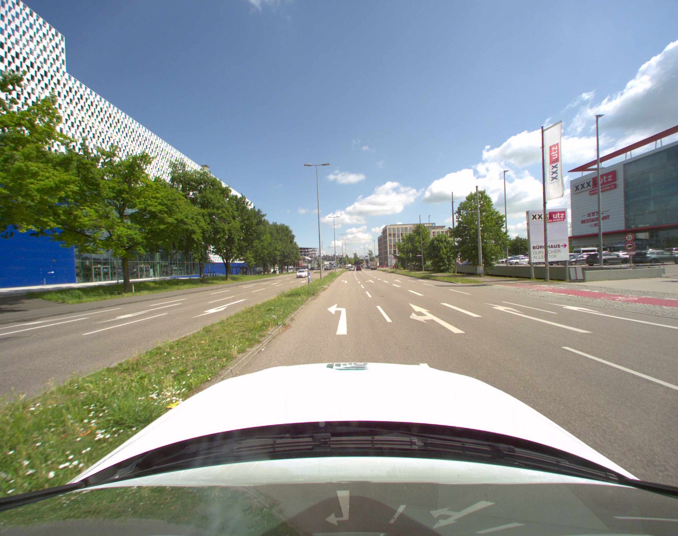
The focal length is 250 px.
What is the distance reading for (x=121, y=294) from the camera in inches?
873

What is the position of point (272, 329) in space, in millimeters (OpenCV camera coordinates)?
(-1709, 1495, 6125)

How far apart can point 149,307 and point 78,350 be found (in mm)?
9479

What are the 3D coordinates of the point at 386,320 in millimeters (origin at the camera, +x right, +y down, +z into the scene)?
(1244, 1553, 7441)

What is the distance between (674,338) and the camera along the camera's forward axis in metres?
5.32

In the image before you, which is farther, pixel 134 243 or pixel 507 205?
pixel 507 205

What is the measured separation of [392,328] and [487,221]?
27469 mm

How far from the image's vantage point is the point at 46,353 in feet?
17.3

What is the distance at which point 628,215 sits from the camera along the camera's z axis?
66697 millimetres

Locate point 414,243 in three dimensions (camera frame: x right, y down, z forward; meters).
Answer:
(15.34, -4.91, 54.58)

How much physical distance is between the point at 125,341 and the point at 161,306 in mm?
9011

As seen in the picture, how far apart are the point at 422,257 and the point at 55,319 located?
49619 mm

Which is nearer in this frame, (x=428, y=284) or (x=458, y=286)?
(x=458, y=286)

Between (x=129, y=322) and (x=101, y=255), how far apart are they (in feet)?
48.0

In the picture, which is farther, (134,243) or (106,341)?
(134,243)

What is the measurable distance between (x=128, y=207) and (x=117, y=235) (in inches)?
162

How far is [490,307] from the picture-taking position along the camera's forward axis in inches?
376

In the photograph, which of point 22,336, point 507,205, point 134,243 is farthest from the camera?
point 507,205

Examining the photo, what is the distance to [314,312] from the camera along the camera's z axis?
8.85 meters

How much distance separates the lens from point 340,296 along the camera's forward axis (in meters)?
13.7

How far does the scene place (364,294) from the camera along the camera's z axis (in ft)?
47.7

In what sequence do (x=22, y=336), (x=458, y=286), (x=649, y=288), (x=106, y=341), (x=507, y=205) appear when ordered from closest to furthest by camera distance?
(x=106, y=341)
(x=22, y=336)
(x=649, y=288)
(x=458, y=286)
(x=507, y=205)

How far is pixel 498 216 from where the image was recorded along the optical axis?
2886cm
